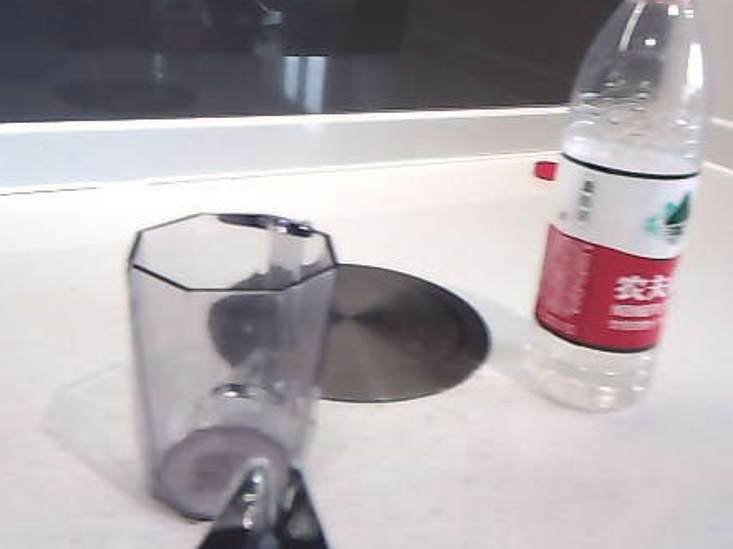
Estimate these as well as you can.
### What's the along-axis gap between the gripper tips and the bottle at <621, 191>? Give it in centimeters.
24.4 cm

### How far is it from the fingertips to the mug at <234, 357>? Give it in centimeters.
17.6 cm

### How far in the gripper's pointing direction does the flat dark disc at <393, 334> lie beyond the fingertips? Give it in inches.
11.1 in

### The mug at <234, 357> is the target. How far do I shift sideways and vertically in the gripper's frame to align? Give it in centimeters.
left: 3.3 cm, then down: 10.1 cm

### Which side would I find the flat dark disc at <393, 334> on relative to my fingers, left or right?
right

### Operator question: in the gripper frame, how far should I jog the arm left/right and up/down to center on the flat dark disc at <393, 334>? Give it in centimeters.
right: 3.3 cm, then down: 20.8 cm

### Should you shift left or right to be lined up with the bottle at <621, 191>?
right

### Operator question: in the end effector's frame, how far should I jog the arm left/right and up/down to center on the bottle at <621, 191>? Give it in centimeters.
right: 13.3 cm, then down: 9.0 cm

